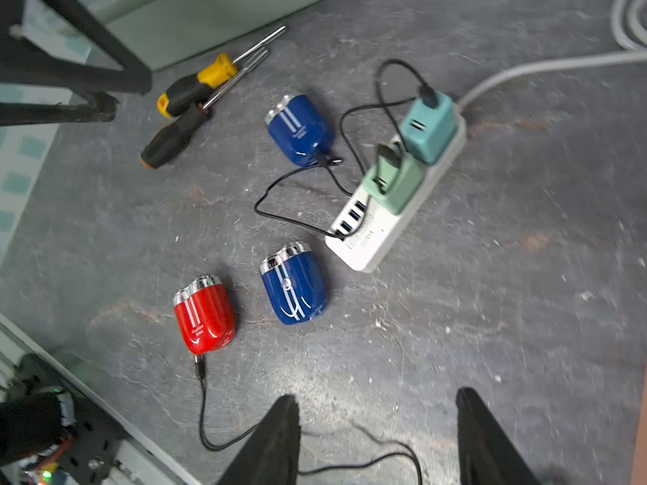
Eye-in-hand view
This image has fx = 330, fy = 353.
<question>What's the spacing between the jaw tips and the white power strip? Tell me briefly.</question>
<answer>Estimated at 0.207 metres.</answer>
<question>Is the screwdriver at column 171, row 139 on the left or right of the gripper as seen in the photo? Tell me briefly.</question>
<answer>Looks like left.</answer>
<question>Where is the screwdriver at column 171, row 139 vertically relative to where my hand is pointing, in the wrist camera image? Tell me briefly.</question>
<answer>Target offset 0.005 metres up.</answer>
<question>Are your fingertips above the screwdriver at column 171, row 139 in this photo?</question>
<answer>No.</answer>
